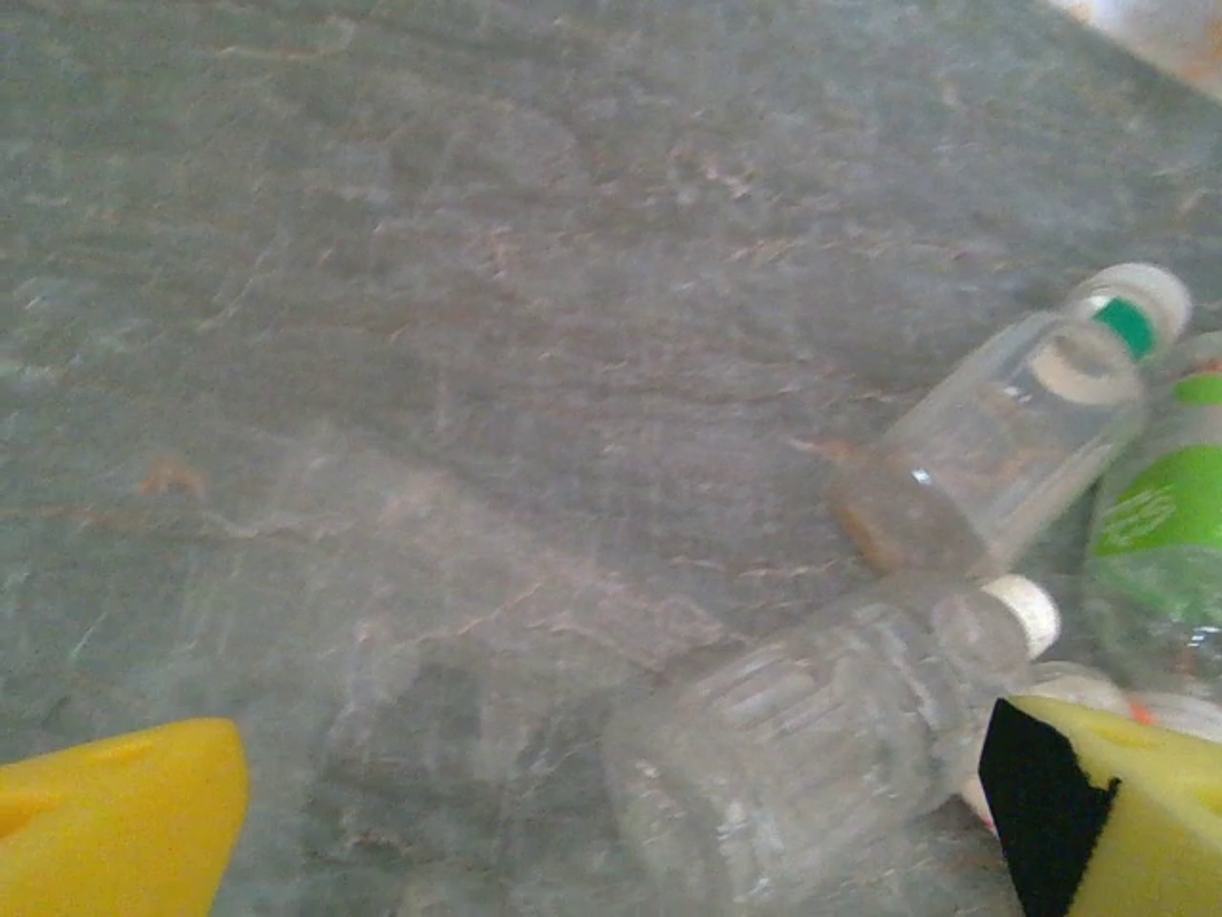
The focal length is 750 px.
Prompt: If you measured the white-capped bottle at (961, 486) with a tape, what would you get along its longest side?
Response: 0.168 meters.

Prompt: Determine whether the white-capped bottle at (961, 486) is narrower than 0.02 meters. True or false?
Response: False.

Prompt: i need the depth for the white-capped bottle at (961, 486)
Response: 0.233 meters.

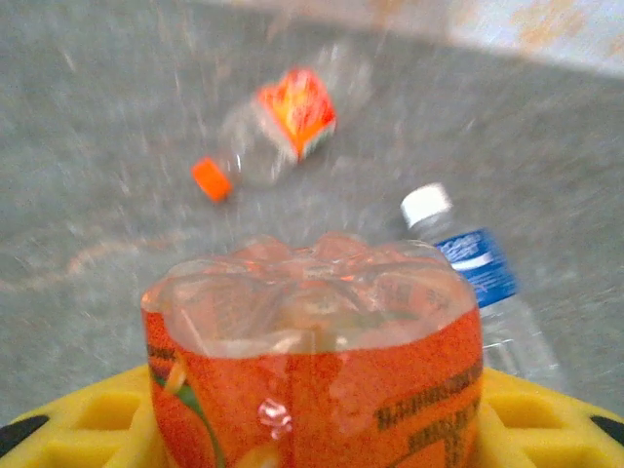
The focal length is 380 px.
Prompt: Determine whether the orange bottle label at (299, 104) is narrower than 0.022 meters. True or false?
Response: False.

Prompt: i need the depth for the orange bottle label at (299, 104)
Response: 0.273 meters.

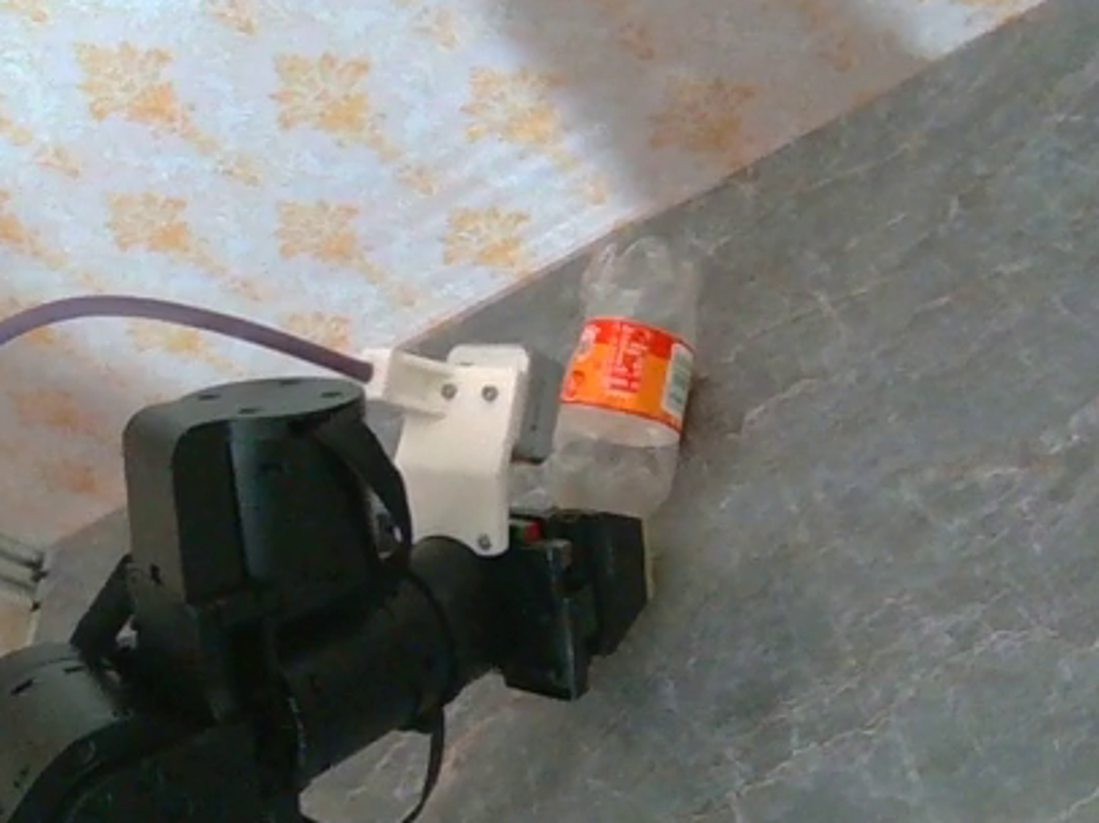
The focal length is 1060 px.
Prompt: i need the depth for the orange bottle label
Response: 0.465 meters.

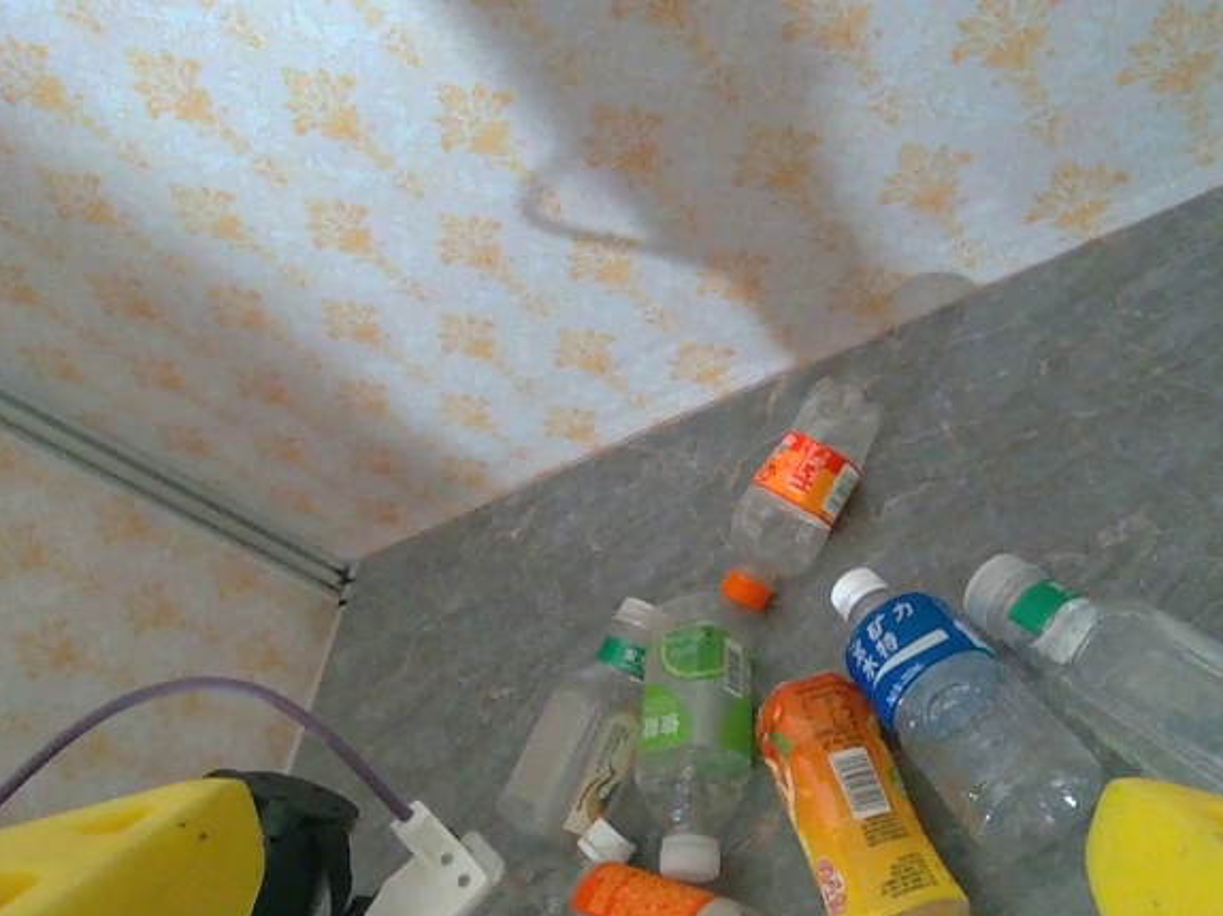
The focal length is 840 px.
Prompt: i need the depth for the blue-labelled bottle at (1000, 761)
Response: 0.360 meters.

